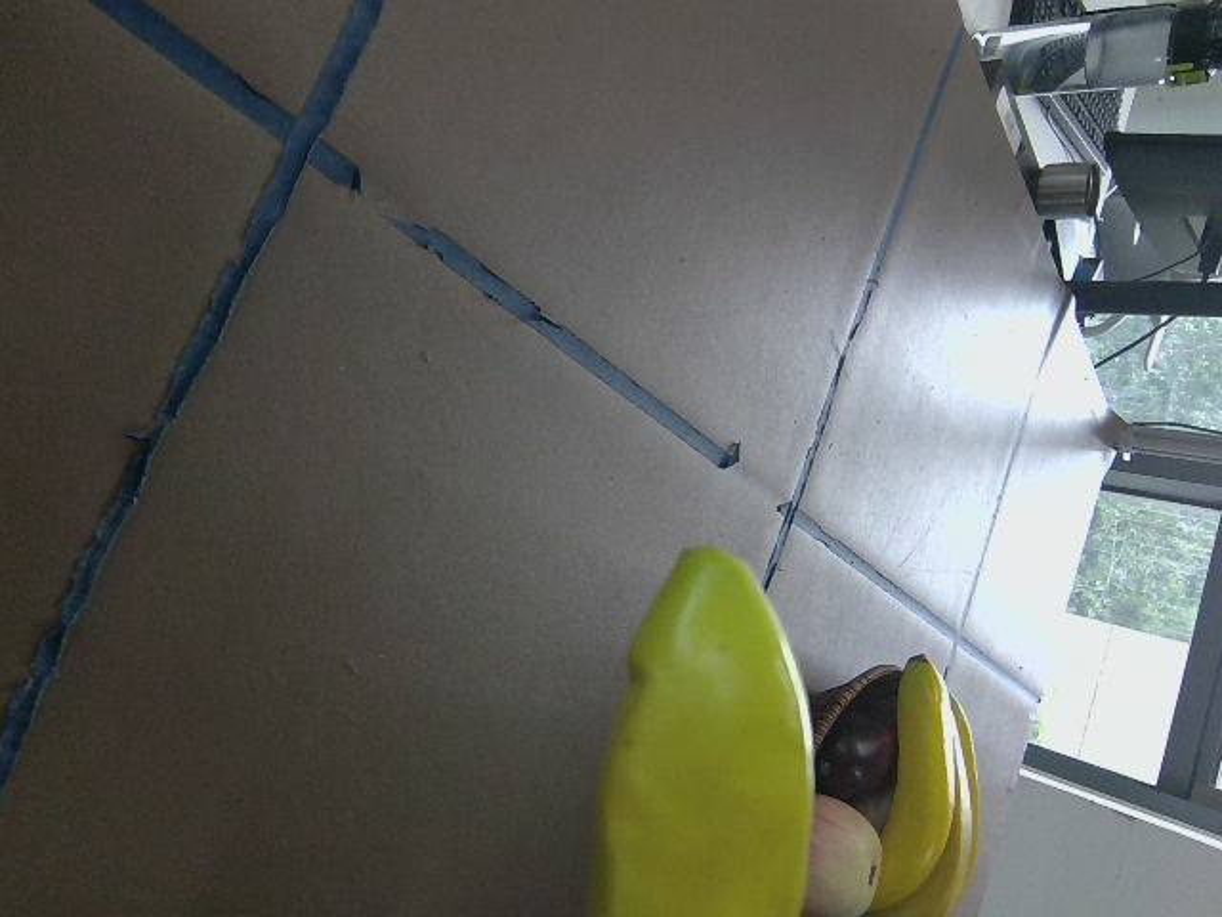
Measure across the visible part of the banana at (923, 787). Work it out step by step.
Real size ≈ 3.8 cm
Edge pixels: (896, 784), (953, 791)
Size in pixels = √((953 - 896)² + (791 - 784)²) = 57 px
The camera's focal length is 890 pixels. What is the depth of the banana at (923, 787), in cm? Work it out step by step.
Distance = focal length × real size / size in pixels = 890 × 3.8 / 57 = 59.3 cm
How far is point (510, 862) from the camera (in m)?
0.44
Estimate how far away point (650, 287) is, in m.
0.44
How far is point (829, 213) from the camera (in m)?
0.56
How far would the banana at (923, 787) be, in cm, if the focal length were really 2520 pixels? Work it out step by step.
Distance = focal length × real size / size in pixels = 2520 × 3.8 / 57 = 168.0 cm
